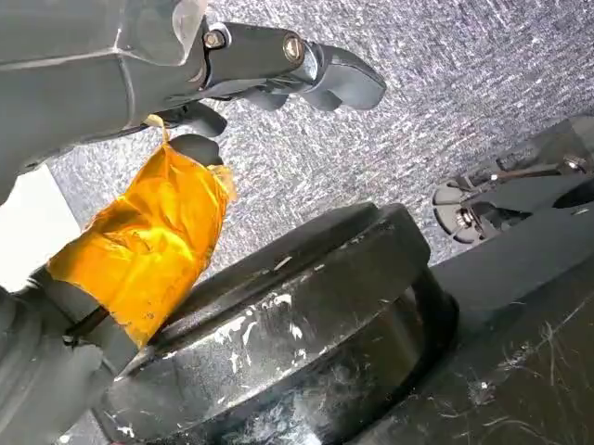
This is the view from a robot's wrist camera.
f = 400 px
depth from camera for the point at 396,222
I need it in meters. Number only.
0.115

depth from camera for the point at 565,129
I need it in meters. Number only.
0.520

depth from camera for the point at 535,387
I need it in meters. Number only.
0.102

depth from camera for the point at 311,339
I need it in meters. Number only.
0.092

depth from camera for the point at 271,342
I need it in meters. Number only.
0.091

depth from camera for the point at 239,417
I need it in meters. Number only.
0.093

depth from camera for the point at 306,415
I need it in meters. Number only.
0.094

